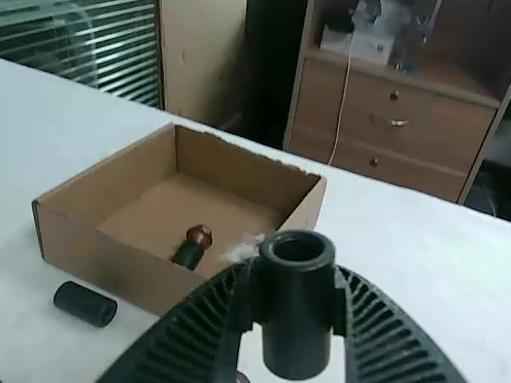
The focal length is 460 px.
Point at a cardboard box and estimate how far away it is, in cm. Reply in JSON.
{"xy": [131, 225], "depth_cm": 37.0}
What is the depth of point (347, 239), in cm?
41.7
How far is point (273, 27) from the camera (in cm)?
213.8
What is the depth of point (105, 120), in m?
0.509
